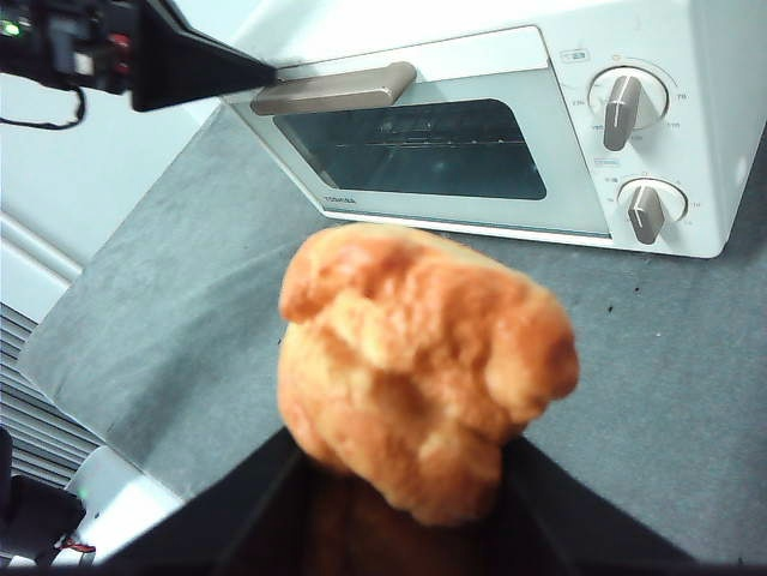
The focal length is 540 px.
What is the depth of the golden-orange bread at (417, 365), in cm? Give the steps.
Real span ≈ 4.5 cm
Edge pixels: (283, 284), (523, 429)
Span in the image = sqrt((523 - 283)^2 + (429 - 284)^2) = 280 px
Depth = focal length * real span / span in the image = 540 * 4.5 / 280 = 8.7 cm
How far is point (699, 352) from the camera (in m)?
0.327
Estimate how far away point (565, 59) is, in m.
0.258
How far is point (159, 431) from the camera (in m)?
0.533
